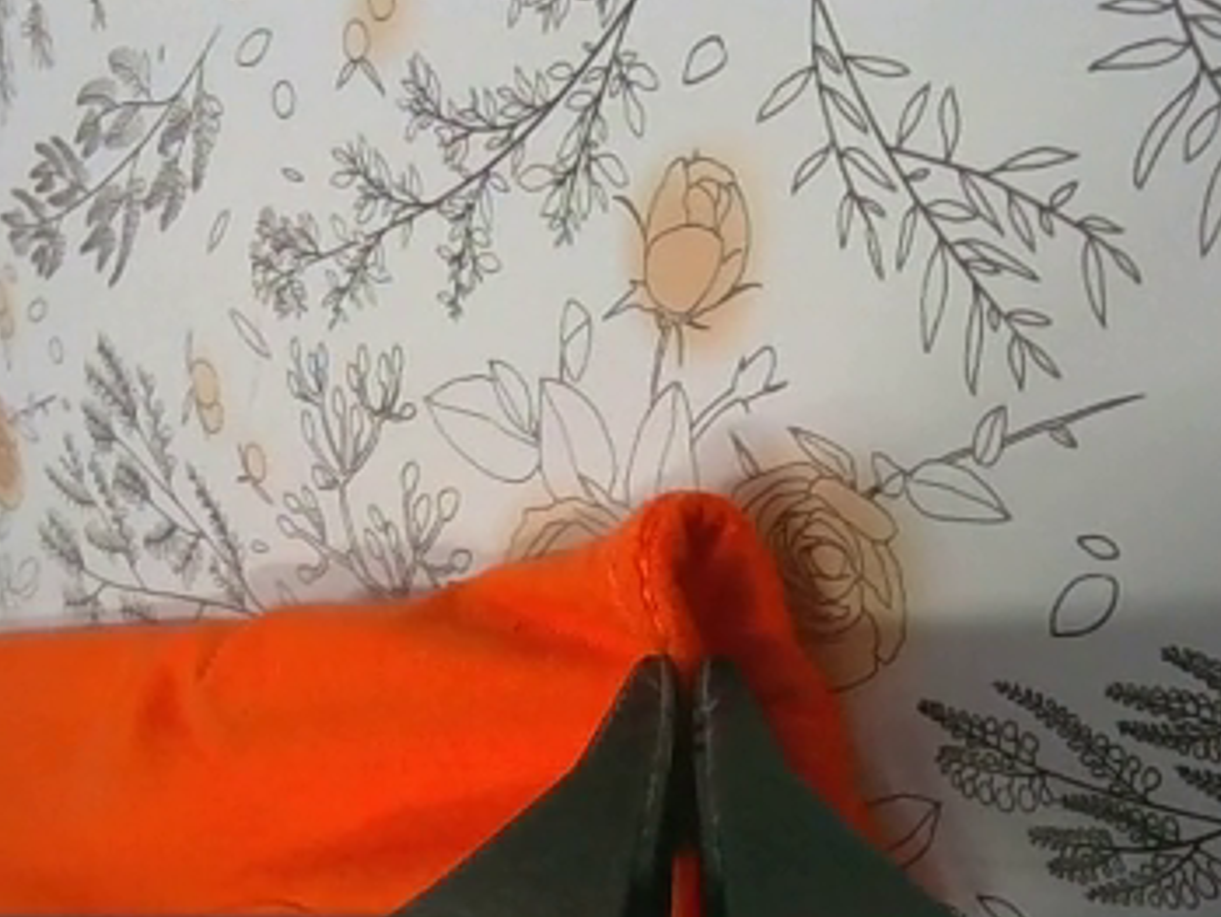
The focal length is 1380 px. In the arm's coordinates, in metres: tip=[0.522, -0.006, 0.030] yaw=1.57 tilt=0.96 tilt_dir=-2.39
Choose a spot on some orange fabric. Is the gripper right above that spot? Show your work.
Orange fabric: at (292, 764)
Going straight down, the gripper lands at: (766, 658)
Gap right in the picture: about -0.113 m
Gap up in the picture: about -0.048 m
Picture right, in the arm's axes = (cos(yaw), sin(yaw)) = (cos(1.57), sin(1.57)) = (0.001, 1.000)
Picture up, in the arm's axes = (-sin(yaw), cos(yaw)) = (-1.000, 0.001)
Move = gap right * picture right + gap up * picture up = -0.113 * (0.001, 1.000) + (-0.048) * (-1.000, 0.001) = (0.048, -0.113) m
New position = tip + move = (0.522, -0.006) + (0.048, -0.113) = (0.570, -0.119) m
Length of the move = sqrt(0.048^2 + (-0.113)^2) = 0.123 m
Lined up (within 0.02 m)? 0.123 >= 0.02, so no
